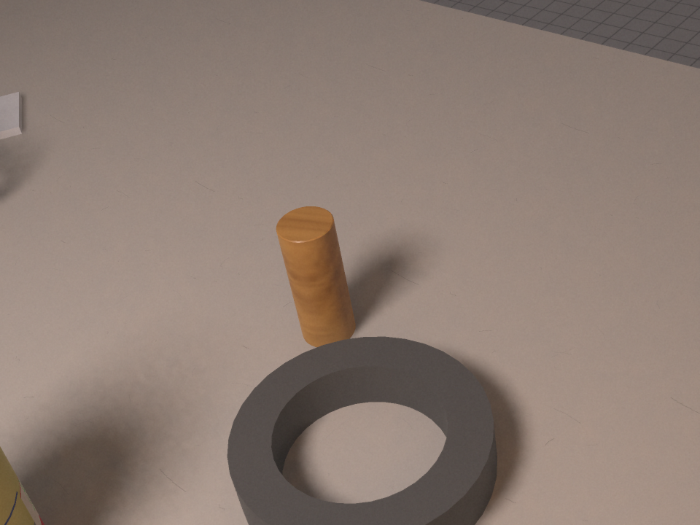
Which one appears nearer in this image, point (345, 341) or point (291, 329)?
point (345, 341)

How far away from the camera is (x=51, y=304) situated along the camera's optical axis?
576 mm

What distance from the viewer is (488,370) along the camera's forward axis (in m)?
0.485

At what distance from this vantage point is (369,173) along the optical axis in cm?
62.7

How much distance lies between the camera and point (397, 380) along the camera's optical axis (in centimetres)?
46.7

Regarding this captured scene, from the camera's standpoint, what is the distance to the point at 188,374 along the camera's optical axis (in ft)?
1.689

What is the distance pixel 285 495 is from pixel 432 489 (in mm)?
60

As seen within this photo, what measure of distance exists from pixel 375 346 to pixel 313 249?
0.054m

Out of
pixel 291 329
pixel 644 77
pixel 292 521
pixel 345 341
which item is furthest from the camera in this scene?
pixel 644 77

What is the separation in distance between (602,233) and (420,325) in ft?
0.378

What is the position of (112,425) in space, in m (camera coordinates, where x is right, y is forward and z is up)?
(-0.115, 0.495, -0.079)

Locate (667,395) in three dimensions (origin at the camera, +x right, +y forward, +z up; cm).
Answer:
(14.2, 45.7, -5.9)

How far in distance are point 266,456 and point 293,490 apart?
2.3cm

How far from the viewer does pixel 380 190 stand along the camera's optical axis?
2.004 feet

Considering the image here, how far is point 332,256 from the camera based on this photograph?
0.482 m

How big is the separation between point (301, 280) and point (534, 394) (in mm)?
121

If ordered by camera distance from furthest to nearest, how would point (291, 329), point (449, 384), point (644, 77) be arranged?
point (644, 77) > point (291, 329) > point (449, 384)

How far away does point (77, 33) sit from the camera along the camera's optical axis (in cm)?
84.9

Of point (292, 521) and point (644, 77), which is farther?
point (644, 77)

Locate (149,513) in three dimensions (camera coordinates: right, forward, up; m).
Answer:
(-0.088, 0.451, -0.110)

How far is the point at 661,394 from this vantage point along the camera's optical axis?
458mm

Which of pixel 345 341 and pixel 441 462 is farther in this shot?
pixel 345 341

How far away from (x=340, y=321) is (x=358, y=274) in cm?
5.5
